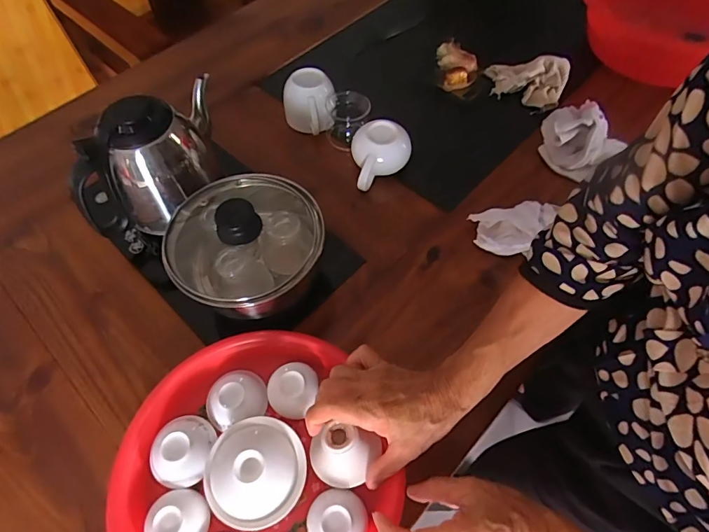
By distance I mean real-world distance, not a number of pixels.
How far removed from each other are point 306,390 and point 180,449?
0.402 feet

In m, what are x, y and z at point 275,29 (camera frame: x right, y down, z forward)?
(-0.142, -0.426, 0.779)

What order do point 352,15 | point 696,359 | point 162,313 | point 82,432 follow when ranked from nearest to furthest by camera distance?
1. point 696,359
2. point 82,432
3. point 162,313
4. point 352,15

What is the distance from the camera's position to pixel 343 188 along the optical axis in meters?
0.579

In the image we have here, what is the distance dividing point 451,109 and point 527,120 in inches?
4.54

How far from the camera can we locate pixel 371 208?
1.866 ft

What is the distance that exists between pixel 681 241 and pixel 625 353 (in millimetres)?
140

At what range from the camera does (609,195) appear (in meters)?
0.331

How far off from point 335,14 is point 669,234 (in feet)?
2.483

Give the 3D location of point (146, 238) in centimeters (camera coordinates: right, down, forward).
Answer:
(-26.2, -3.5, 54.7)

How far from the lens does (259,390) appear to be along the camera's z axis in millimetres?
435

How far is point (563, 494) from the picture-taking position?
0.478m

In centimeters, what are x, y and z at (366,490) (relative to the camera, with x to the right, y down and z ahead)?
(1.1, 19.8, 38.2)

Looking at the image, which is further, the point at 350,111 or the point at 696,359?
the point at 350,111

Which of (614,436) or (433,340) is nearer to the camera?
(614,436)

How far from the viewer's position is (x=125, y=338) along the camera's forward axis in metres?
0.487

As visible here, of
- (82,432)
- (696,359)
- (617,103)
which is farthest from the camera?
(617,103)

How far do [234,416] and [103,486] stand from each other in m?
0.137

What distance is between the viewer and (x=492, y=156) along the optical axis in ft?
2.112

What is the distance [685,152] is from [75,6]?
117.2cm

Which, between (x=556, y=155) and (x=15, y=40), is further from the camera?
(x=15, y=40)

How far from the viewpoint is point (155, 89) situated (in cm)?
69.7

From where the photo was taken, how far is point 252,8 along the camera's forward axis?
0.795 meters
